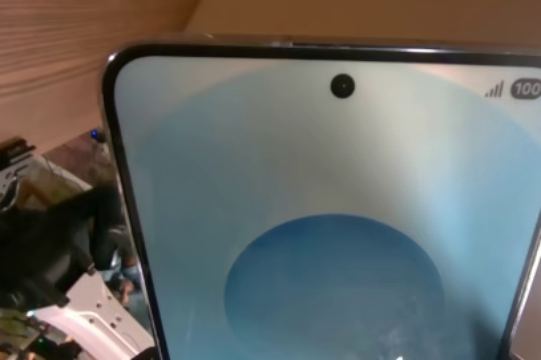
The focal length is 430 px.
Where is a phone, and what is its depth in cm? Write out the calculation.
Location: (340, 170)
Opposite edges: (137, 249), (540, 249)
Size in the image = 540 - 137 = 403 px
Physical size: about 6.9 cm
Depth = focal length * physical size / size in the image = 430 * 6.9 / 403 = 7.4 cm
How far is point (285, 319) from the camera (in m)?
0.08
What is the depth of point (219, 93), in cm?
6.2
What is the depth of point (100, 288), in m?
0.48
